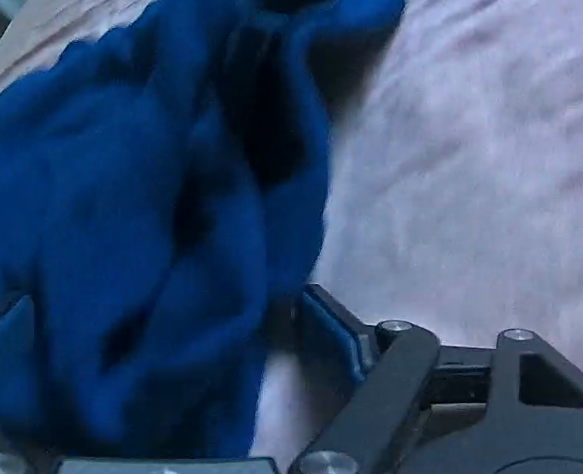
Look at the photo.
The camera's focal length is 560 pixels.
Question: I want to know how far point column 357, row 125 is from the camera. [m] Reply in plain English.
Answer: About 0.174 metres from the camera.

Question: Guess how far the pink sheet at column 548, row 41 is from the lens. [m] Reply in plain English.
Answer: I'd say 0.140 metres.

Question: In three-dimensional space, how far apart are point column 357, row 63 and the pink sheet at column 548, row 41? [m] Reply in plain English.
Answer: I'd say 0.070 metres.

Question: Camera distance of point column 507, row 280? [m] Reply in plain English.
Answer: It's 0.118 metres away.

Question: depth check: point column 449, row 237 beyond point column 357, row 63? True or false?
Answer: False

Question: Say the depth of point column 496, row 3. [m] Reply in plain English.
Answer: 0.160 metres or so.

